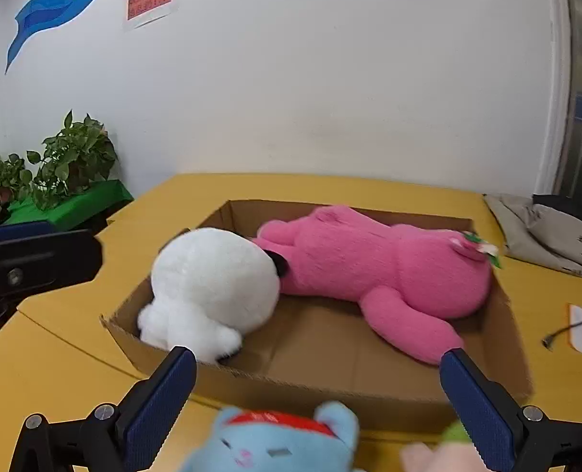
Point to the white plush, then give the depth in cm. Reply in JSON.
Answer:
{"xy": [212, 288], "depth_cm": 29.9}

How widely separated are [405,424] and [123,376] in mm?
335

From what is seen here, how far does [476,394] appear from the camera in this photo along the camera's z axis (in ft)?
0.23

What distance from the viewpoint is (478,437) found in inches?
2.38

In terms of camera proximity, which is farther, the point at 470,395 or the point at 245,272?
the point at 245,272

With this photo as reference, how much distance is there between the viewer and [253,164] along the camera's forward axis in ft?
3.25

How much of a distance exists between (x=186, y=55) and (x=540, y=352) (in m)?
1.21

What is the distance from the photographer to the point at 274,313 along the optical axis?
393mm

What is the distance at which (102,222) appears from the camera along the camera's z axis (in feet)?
3.76

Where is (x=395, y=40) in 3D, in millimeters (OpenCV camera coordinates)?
(280, -575, 682)

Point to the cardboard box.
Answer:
[370,393]

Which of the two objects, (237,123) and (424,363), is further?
(237,123)

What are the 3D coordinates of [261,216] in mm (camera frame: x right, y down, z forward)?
(-54, -36, 546)

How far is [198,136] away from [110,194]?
0.51 meters

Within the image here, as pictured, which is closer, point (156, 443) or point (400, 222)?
point (156, 443)

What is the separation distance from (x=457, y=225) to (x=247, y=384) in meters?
0.41

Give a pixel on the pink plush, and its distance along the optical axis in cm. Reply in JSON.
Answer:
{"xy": [380, 268], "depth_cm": 34.5}

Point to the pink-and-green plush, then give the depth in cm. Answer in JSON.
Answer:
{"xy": [447, 470], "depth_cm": 13.1}

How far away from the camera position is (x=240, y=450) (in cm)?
15.7

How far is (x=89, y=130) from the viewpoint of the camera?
98.7 centimetres

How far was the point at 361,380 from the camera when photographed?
0.29 m
